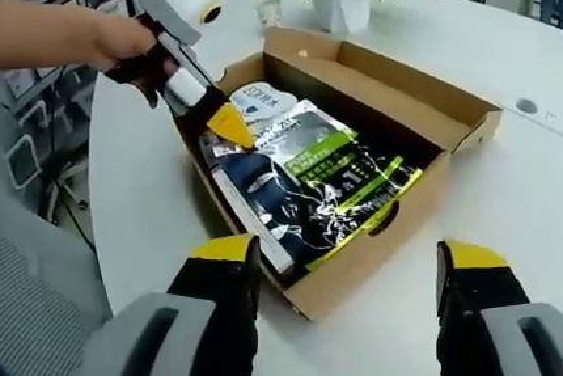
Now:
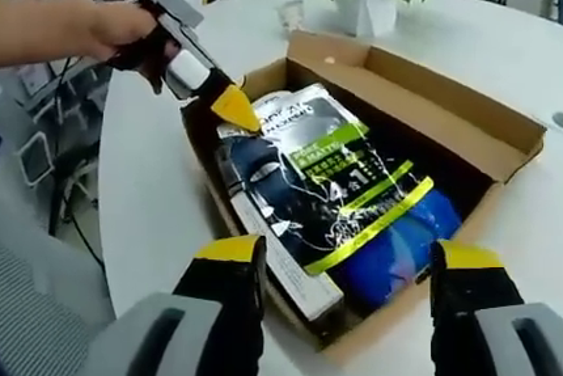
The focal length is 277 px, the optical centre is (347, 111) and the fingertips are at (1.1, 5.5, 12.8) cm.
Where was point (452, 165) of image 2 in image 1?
[412, 142]
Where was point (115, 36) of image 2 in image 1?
[117, 49]
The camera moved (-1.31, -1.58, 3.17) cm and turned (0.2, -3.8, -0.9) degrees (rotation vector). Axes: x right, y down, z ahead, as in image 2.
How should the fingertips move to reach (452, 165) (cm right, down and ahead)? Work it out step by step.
In image 1: (412, 142)
Lens distortion: too large to triangulate
Depth by eye ≈ 19.3 cm
Right of the camera ≈ 7.8 cm
Down from the camera ≈ 4.0 cm
Offset = (right, down, depth) - fingertips = (7.8, 4.0, 19.3) - (1.1, 5.5, 12.8) = (6.7, -1.5, 6.5) cm
Between the fingers? no
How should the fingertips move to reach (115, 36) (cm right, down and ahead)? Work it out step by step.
In image 1: (117, 49)
Lens distortion: too large to triangulate
Depth by eye ≈ 17.5 cm
Right of the camera ≈ -20.6 cm
Down from the camera ≈ -6.7 cm
Offset = (right, down, depth) - fingertips = (-20.6, -6.7, 17.5) - (1.1, 5.5, 12.8) = (-21.7, -12.2, 4.7) cm
Between the fingers? no
